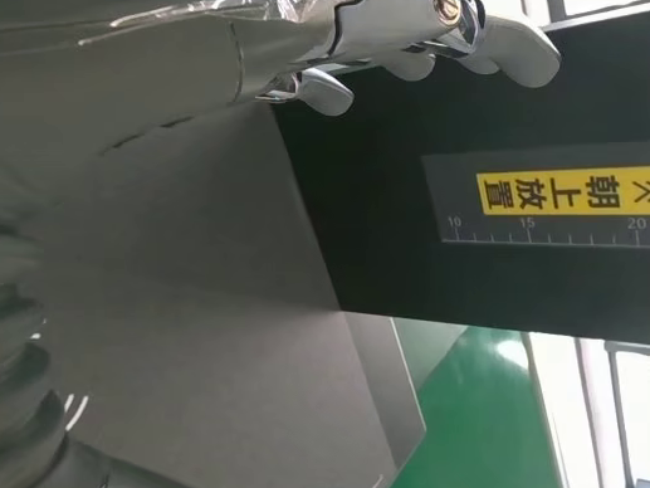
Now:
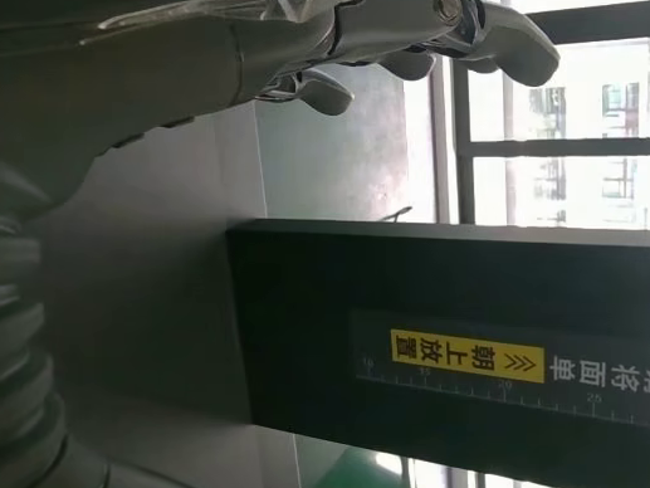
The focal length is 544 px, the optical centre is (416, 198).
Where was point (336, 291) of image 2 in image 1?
[402, 139]
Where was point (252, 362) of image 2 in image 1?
[327, 243]
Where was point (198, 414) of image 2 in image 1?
[274, 302]
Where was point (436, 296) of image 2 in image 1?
[529, 119]
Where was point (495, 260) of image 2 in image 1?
[606, 50]
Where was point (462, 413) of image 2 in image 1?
[581, 269]
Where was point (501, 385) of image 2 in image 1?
[631, 226]
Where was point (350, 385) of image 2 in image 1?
[438, 253]
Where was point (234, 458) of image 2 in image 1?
[328, 348]
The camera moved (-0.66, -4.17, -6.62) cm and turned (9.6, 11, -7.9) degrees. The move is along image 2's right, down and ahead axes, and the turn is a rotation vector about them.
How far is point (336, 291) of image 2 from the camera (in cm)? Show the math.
Same point in image 1: (402, 139)
Lens distortion: small
Without the rotation = (402, 139) rotated by (-9.6, -11, 7.9) degrees = (298, 221)
Parallax in y = 221 - 291 = -70 px
Pixels from centre = 221 - 198 = 23 px
Depth = (focal length × move down - pixels from centre × move ahead) / parallax = (544 × (-4.17) - 23 × (-6.62)) / (-70) = (-2268.48 - (-152.26)) / (-70) = -2116.22 / (-70) = 30.2 cm
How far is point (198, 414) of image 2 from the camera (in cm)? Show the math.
Same point in image 1: (274, 302)
Lens distortion: small
Without the rotation = (274, 302) rotated by (-9.6, -11, 7.9) degrees = (123, 381)
Parallax in x = 123 - 198 = -75 px
Pixels from centre = 123 - 416 = -293 px
Depth = (focal length × move right - pixels from centre × move ahead) / parallax = (544 × (-0.66) - (-293) × (-6.62)) / (-75) = (-359.04 - 1939.66) / (-75) = -2298.7 / (-75) = 30.6 cm
